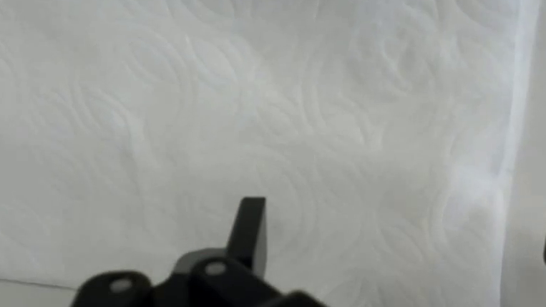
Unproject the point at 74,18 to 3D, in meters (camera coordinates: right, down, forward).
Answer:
(-0.085, -0.058, 0.232)

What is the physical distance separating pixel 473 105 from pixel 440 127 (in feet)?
0.050

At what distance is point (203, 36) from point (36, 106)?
0.088 meters

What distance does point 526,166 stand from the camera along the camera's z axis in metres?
0.206

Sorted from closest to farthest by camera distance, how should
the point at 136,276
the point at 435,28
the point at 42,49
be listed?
1. the point at 136,276
2. the point at 435,28
3. the point at 42,49

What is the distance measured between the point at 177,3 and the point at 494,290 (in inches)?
7.18

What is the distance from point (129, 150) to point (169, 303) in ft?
0.474

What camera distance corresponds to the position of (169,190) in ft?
0.811

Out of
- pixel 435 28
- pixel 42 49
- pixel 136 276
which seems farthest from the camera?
pixel 42 49

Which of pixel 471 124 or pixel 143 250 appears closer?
pixel 471 124

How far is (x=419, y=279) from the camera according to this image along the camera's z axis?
0.231 m

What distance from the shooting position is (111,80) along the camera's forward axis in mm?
237

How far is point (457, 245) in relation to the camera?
8.74 inches

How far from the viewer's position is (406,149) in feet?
0.705

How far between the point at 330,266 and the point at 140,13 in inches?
5.45

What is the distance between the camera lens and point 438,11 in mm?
197

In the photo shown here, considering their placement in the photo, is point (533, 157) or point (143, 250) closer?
point (533, 157)

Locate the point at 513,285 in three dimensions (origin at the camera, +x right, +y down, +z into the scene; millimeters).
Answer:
(104, 57, 221)

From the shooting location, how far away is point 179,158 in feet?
0.790

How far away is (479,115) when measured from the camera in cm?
20.4

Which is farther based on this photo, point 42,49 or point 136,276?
point 42,49

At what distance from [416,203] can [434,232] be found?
0.050ft

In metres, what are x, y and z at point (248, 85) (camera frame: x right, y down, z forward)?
(-0.010, -0.029, 0.223)
